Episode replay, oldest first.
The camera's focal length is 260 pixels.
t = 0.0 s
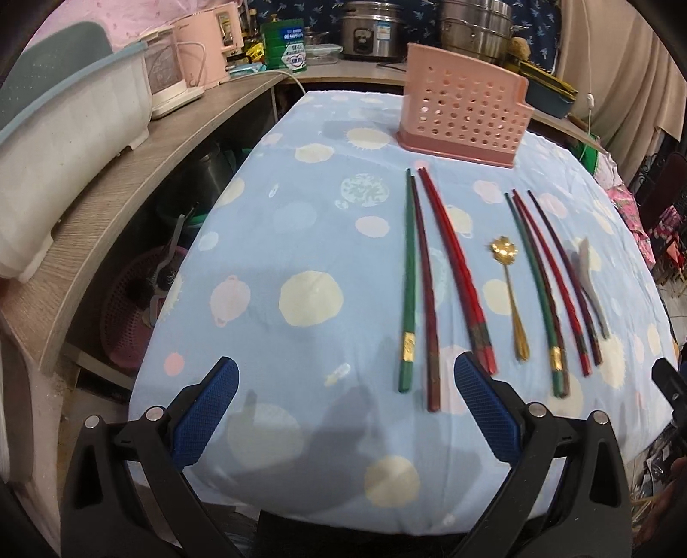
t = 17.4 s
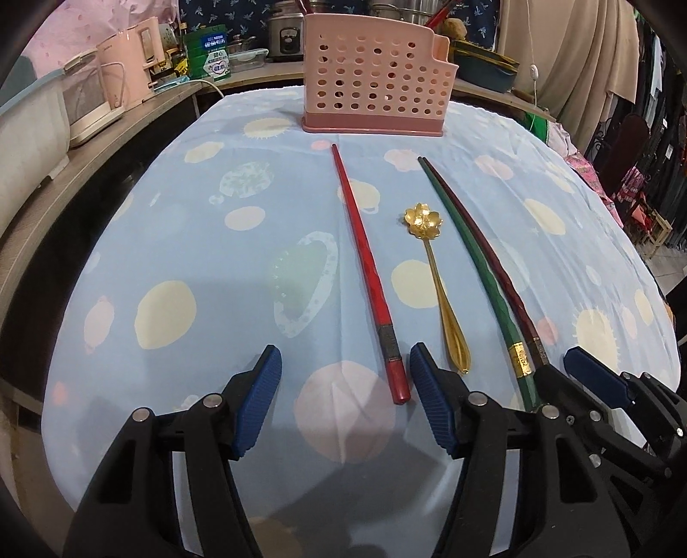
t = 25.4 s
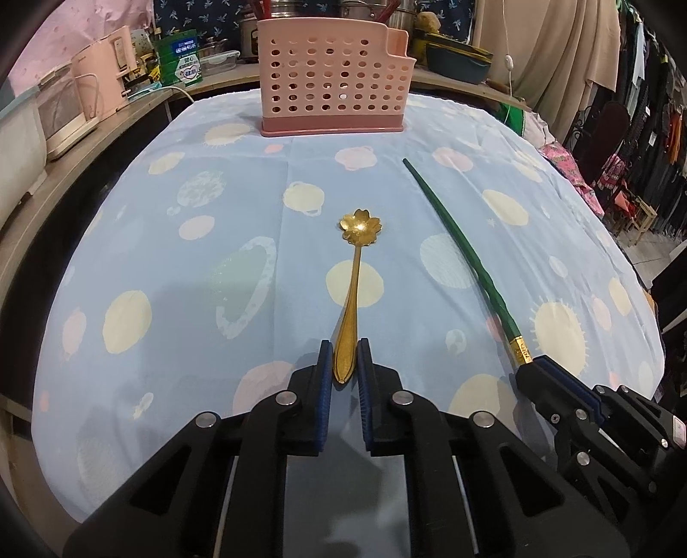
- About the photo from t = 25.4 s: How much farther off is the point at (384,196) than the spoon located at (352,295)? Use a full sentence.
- Subtracting the depth of the spoon located at (352,295) from that of the point at (384,196) gives 5.8 cm.
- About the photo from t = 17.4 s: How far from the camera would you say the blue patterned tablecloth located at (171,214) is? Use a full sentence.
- Relative to the camera, the blue patterned tablecloth located at (171,214) sits at a depth of 18.3 cm.
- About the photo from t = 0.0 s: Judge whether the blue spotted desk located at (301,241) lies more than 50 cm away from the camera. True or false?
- false
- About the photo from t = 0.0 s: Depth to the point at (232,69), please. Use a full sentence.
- The depth of the point at (232,69) is 59.3 cm.
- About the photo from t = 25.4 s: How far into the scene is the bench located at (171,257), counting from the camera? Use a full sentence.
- The bench located at (171,257) appears at a camera distance of 16.1 cm.
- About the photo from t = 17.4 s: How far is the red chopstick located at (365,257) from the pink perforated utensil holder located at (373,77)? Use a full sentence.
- distance from the red chopstick located at (365,257) to the pink perforated utensil holder located at (373,77) is roughly 21.8 cm
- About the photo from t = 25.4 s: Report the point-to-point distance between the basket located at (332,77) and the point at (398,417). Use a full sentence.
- The basket located at (332,77) and the point at (398,417) sit about 30.8 cm from each other.
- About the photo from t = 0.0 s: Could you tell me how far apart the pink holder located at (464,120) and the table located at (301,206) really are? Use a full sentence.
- Measured point to point, the pink holder located at (464,120) and the table located at (301,206) are 23.6 cm apart.
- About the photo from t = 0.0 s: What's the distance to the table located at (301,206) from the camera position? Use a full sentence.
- The table located at (301,206) sits 24.7 cm from the camera.
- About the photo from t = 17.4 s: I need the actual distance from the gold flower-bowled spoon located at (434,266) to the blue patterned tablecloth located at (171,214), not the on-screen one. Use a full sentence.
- The gold flower-bowled spoon located at (434,266) and the blue patterned tablecloth located at (171,214) are 20.8 cm apart.
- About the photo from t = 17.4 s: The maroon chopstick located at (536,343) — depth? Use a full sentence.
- Looking through the camera, the maroon chopstick located at (536,343) is about 12.4 cm away.
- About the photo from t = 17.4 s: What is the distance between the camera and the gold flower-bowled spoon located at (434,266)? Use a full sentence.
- The z-distance from the camera to the gold flower-bowled spoon located at (434,266) is 16.0 cm.
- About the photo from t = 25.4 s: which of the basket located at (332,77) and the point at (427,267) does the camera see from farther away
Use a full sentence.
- Of the basket located at (332,77) and the point at (427,267), the more distant from the viewpoint is the basket located at (332,77).
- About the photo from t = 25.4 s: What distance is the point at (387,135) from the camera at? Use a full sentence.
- The camera's distance to the point at (387,135) comes out to 28.6 cm.
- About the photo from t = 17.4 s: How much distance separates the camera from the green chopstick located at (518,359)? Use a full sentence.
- The green chopstick located at (518,359) sits 11.8 cm from the camera.
